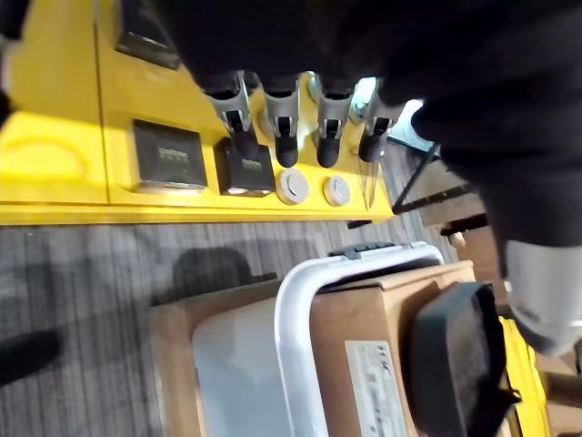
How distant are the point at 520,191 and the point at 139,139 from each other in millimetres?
528

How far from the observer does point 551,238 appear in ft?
0.228

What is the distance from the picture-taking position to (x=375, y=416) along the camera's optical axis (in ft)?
0.862

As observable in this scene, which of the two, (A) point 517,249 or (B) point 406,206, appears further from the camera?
(B) point 406,206

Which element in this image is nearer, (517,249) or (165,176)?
(517,249)

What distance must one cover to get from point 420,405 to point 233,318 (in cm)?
24.3

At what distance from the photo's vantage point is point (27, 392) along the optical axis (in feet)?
1.490

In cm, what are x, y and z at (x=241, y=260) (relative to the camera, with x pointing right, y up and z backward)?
(-16.2, -7.4, -80.6)

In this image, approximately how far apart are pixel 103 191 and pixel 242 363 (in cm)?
32.5

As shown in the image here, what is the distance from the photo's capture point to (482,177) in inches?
2.74

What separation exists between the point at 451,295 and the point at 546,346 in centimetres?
28.1

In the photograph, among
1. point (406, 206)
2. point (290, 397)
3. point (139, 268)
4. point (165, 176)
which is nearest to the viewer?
point (290, 397)

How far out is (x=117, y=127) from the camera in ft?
1.508

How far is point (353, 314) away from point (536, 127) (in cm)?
25.2

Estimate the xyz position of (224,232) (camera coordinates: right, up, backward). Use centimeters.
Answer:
(-20.7, 0.6, -78.9)

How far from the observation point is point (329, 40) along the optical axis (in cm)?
6.1

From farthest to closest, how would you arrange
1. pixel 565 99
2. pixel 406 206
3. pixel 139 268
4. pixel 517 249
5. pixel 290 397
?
pixel 406 206, pixel 139 268, pixel 290 397, pixel 517 249, pixel 565 99

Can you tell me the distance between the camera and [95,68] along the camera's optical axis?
0.457 metres

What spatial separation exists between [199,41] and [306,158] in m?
0.717

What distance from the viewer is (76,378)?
0.502 m

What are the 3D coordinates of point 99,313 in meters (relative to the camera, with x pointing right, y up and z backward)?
(-0.386, -0.153, -0.550)

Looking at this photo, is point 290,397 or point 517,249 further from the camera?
point 290,397

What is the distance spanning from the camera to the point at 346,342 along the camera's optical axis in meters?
0.283
